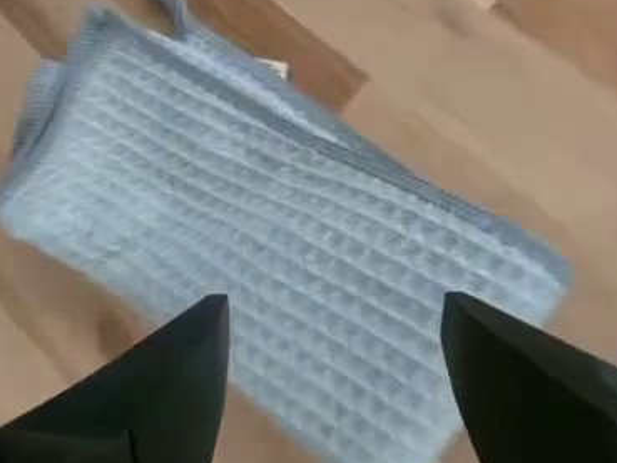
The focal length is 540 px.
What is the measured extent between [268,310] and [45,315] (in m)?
0.11

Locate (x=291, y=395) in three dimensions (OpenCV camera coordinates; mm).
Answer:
(-6, 61, 204)

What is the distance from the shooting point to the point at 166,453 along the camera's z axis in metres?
0.07

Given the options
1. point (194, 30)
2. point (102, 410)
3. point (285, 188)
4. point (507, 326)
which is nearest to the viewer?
point (102, 410)

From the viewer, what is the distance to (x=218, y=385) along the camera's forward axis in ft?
0.30

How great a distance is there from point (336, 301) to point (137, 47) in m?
0.15

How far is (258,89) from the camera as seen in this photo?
8.77 inches

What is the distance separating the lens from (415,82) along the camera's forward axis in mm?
203

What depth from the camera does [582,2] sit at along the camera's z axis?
189mm

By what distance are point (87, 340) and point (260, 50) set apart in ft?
0.48

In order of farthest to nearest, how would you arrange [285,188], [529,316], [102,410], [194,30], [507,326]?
[194,30], [285,188], [529,316], [507,326], [102,410]

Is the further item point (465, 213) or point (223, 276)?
point (223, 276)

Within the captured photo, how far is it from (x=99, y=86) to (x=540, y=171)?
0.629 feet

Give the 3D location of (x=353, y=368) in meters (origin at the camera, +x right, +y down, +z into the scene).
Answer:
(0.016, 0.050, 0.198)

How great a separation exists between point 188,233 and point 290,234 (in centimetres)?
4.5

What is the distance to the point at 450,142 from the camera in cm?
19.7

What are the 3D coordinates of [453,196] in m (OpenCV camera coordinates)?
(0.051, -0.013, 0.195)

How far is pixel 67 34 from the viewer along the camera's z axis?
0.26 meters

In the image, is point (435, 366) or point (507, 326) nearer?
point (507, 326)

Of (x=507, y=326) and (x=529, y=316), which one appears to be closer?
(x=507, y=326)

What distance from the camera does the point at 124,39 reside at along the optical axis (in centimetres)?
24.5

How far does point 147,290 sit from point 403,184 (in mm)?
114

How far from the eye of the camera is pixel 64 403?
0.204 feet
